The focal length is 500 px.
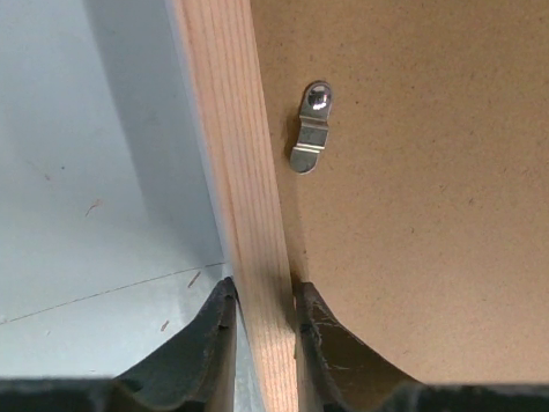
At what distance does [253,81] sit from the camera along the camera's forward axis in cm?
12.2

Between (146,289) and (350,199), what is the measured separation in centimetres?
6.8

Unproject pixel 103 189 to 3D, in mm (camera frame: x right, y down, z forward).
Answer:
(-45, -4, 131)

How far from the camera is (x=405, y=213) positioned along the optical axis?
16.2 cm

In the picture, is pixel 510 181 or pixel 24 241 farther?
pixel 510 181

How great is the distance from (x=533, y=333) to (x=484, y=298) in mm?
41

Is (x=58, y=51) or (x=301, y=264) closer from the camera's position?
(x=58, y=51)

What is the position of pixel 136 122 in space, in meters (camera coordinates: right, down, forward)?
(-0.034, -0.021, 0.125)

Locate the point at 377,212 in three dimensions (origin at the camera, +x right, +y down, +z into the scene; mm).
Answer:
(33, 2, 158)

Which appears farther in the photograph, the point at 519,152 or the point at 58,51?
the point at 519,152

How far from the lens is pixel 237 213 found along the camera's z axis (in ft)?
0.433

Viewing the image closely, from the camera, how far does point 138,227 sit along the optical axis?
0.139 metres

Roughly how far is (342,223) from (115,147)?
2.80 inches

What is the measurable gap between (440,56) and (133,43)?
0.269ft

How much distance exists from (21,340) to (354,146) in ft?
0.372

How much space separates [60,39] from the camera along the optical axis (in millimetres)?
112

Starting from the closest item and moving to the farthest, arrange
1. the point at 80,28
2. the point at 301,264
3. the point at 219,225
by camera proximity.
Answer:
1. the point at 80,28
2. the point at 219,225
3. the point at 301,264

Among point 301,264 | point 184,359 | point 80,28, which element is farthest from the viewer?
point 301,264

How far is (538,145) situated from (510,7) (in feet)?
0.158

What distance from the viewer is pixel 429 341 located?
0.634 ft

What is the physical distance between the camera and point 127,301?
149 mm

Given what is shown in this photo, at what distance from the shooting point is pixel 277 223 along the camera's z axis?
0.451 ft

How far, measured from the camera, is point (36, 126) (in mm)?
119
